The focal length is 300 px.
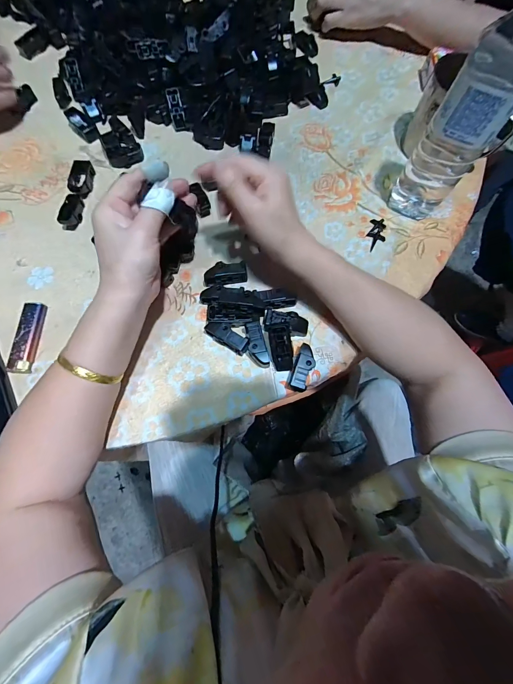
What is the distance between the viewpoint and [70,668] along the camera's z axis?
0.493ft

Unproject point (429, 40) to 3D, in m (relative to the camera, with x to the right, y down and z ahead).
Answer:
(0.309, -0.542, 0.542)

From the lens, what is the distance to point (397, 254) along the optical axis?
37.8cm

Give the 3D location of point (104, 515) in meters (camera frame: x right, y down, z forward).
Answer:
(-0.501, 0.572, 0.988)

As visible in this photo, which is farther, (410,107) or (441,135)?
(410,107)

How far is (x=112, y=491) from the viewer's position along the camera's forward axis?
101.8 cm

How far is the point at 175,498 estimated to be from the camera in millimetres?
510

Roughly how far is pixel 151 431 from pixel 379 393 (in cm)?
47.7

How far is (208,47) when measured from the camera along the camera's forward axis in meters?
0.434

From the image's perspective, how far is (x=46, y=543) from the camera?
0.228 m

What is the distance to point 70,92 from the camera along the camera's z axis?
0.449 meters

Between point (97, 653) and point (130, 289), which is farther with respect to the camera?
point (130, 289)

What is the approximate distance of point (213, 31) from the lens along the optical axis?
0.442 meters

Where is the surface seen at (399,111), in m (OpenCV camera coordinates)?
(0.214, -0.346, 0.453)

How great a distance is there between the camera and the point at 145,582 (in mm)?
203

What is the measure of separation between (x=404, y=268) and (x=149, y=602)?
40.4 centimetres

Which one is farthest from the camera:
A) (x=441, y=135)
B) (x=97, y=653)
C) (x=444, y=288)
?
(x=444, y=288)

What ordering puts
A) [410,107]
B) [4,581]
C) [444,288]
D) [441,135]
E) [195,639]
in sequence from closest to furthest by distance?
[195,639] < [4,581] < [441,135] < [410,107] < [444,288]

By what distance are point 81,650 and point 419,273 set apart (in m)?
0.436

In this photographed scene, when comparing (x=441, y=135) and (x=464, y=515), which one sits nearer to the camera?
(x=464, y=515)

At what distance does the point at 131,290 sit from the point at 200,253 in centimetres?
14.1

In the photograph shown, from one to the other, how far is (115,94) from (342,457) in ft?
2.168

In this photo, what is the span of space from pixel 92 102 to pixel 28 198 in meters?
0.171
